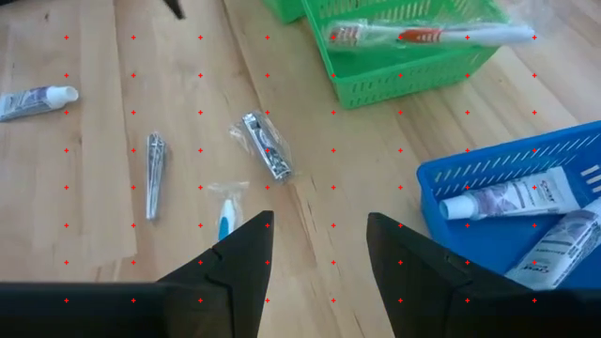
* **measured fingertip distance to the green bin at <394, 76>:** 177mm
